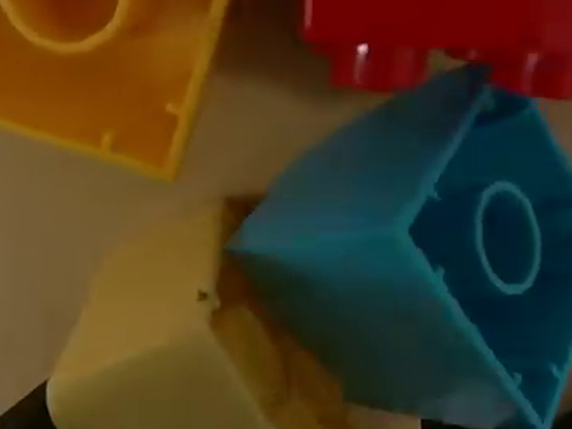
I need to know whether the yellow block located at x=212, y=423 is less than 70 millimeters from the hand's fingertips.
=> Yes
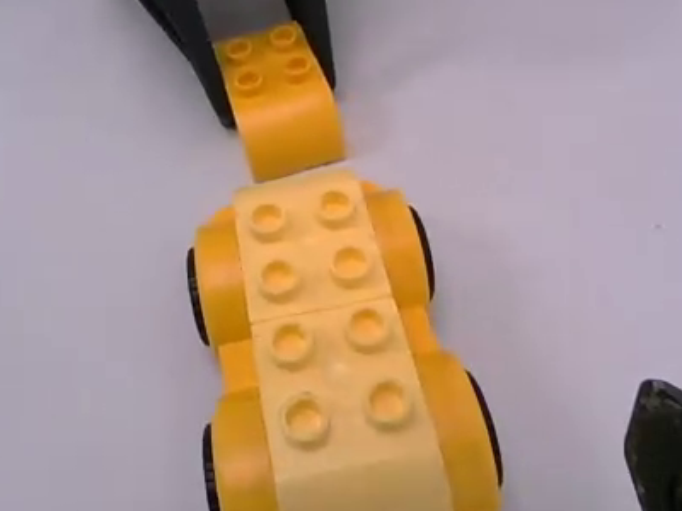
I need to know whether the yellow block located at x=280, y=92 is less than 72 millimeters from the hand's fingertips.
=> No
